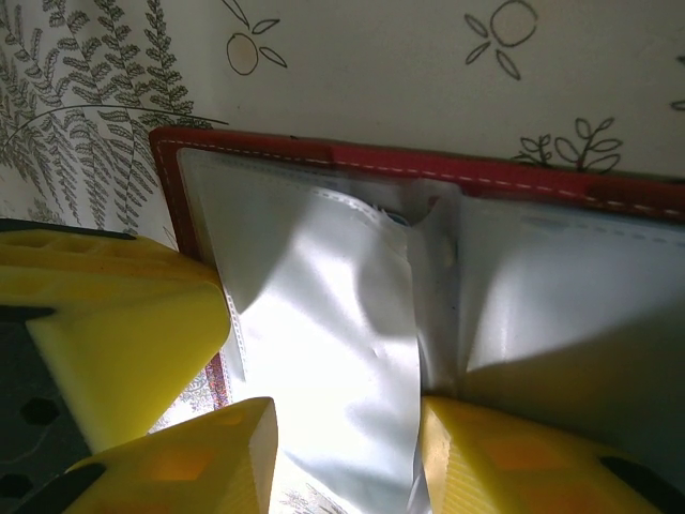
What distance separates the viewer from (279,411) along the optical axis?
0.13 meters

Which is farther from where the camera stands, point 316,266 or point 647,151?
point 316,266

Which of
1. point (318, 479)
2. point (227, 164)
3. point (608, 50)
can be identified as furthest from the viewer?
point (318, 479)

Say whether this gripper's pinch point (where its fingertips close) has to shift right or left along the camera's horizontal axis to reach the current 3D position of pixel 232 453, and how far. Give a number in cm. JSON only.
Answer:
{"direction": "left", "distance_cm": 1.9}

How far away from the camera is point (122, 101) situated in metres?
0.11

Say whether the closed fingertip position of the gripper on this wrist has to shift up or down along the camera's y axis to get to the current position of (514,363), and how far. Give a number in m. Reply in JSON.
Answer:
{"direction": "up", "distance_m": 0.017}

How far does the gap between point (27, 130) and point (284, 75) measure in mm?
136

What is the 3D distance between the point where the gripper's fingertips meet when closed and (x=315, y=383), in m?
0.02

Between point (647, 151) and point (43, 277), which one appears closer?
point (647, 151)

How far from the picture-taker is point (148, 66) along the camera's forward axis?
0.333 ft

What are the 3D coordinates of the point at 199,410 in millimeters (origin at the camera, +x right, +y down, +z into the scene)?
(-65, 68, 184)

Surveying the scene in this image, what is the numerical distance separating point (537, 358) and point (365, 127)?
0.05 meters

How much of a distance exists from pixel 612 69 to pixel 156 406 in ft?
0.34

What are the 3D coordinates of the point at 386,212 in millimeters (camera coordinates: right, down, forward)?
(7, -8, 76)

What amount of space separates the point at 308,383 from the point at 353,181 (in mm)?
62

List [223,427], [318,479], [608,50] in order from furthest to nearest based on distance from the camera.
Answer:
1. [318,479]
2. [223,427]
3. [608,50]

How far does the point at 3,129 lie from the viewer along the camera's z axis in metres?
0.17

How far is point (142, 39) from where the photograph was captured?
0.10 meters

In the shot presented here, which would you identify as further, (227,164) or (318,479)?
(318,479)

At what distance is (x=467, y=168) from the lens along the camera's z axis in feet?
0.22

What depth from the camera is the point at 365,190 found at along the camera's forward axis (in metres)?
0.08

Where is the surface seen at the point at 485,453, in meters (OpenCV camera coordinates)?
(0.022, 0.031, 0.065)

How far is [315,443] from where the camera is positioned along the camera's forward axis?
0.416 ft

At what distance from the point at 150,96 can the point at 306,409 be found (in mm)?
95

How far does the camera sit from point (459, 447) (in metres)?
0.07

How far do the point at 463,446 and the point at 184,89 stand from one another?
0.312 ft

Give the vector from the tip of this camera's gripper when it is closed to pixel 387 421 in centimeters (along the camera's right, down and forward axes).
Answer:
(0.9, 0.4, 0.7)
